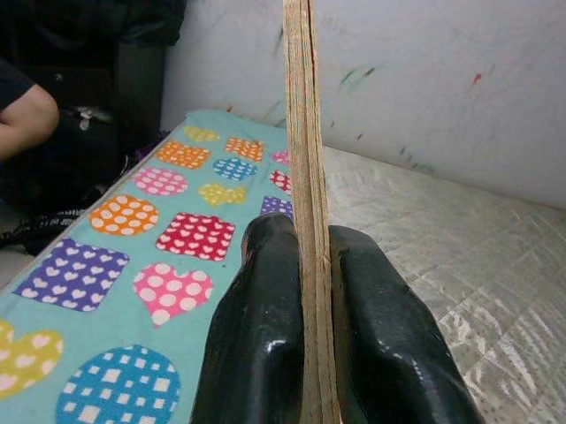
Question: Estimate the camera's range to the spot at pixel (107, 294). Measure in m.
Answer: 0.536m

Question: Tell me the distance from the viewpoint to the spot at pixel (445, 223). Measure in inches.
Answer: 41.8in

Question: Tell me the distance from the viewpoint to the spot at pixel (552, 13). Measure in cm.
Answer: 116.9cm

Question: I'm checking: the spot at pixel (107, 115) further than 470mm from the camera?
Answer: yes

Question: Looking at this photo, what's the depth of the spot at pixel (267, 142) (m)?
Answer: 1.211m

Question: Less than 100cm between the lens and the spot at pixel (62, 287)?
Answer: yes

